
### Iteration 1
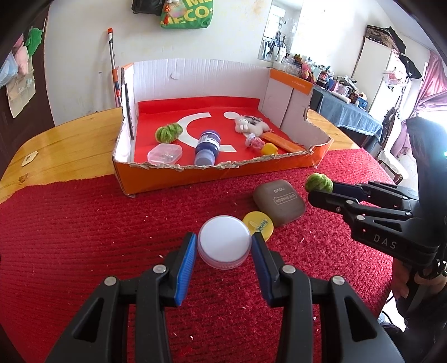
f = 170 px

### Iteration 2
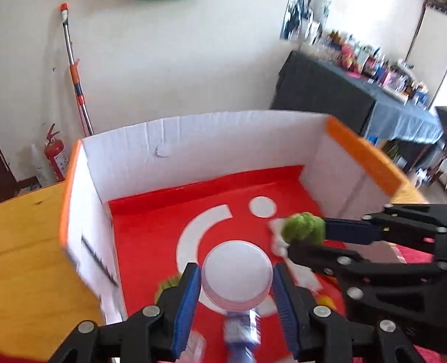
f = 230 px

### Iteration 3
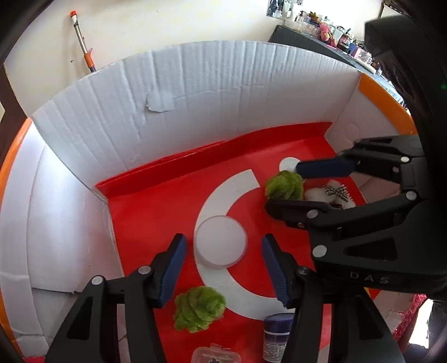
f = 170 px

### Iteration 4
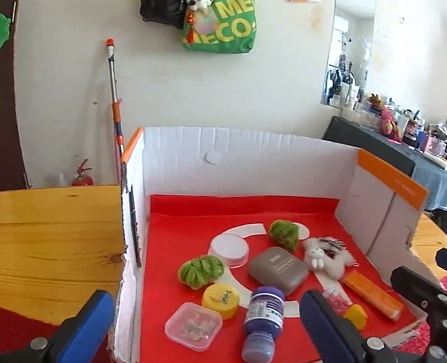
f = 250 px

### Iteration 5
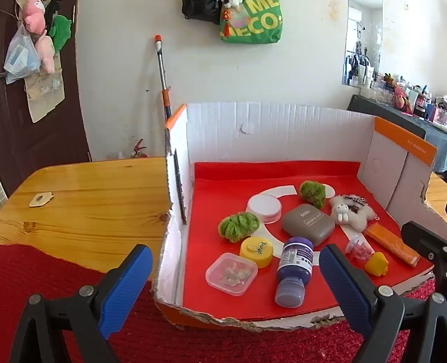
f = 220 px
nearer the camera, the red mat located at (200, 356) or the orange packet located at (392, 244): The red mat.
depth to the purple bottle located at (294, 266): 14.1 cm.
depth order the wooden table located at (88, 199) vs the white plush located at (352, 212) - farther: The wooden table.
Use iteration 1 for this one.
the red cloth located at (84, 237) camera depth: 11.7 cm.
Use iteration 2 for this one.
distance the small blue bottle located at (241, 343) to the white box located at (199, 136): 19.0 cm.
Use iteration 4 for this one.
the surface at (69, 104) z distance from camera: 109.6 cm.
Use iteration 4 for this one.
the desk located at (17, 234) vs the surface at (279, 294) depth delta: 5.7 cm.
